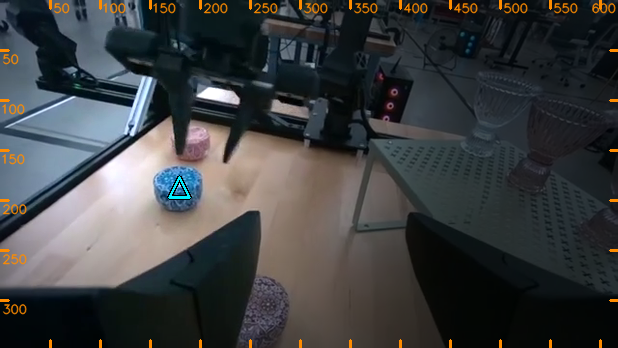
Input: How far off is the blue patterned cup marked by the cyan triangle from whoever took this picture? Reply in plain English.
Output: The z-distance from the camera to the blue patterned cup marked by the cyan triangle is 40.5 centimetres.
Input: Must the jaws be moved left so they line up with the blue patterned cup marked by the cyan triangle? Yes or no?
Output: Yes.
